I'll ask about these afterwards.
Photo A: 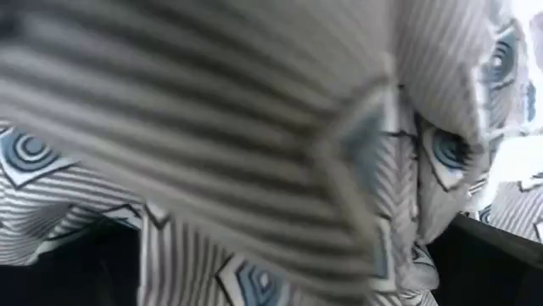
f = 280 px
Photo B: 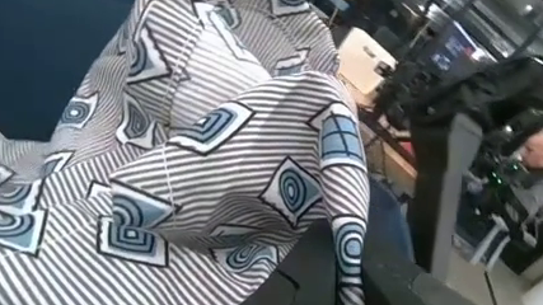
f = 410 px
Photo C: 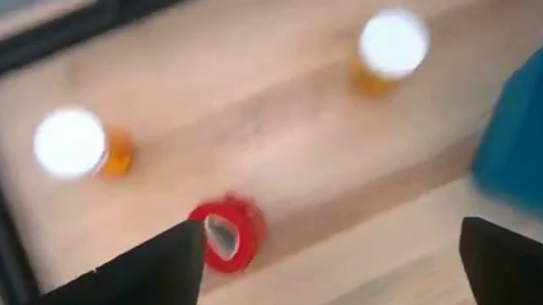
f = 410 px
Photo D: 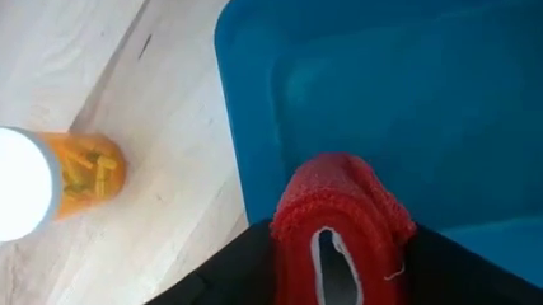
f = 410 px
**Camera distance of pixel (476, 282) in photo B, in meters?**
3.211 m, roughly.

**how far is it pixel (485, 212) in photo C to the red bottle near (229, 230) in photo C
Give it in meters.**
Roughly 0.218 m.

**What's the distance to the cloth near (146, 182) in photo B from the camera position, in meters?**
Maybe 0.131 m.

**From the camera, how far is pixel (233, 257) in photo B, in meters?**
Depth: 0.136 m.

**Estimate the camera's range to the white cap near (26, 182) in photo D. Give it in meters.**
Looks like 0.166 m.

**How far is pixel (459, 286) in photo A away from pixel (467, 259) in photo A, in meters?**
Best guess: 0.009 m.

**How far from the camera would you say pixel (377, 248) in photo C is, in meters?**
About 0.322 m.

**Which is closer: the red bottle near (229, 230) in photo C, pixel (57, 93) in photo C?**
I'd say the red bottle near (229, 230) in photo C.

